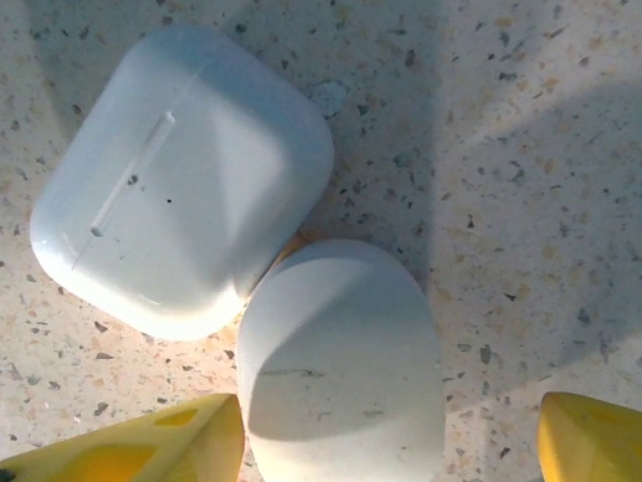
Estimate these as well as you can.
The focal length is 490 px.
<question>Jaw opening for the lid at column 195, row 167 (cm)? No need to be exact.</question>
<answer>Somewhere near 4 centimetres.</answer>
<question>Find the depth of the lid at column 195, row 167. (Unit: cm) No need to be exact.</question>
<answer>I'd say 9 centimetres.</answer>
